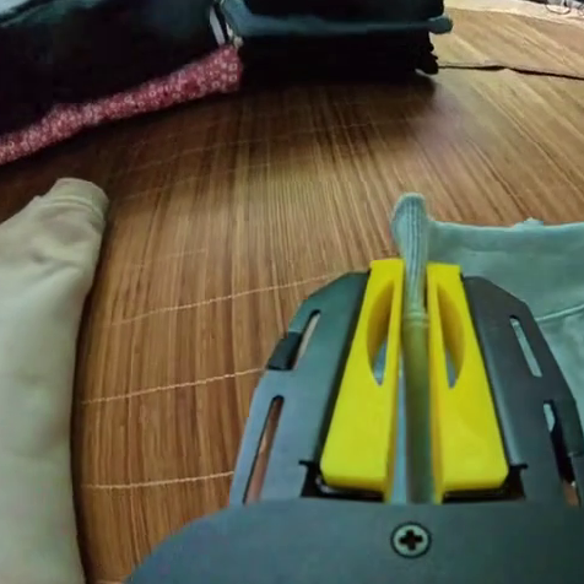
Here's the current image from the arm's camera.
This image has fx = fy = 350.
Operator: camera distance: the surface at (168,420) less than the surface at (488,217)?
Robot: Yes
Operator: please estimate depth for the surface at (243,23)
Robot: Roughly 17.2 inches
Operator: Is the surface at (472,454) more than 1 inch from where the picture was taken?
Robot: Yes
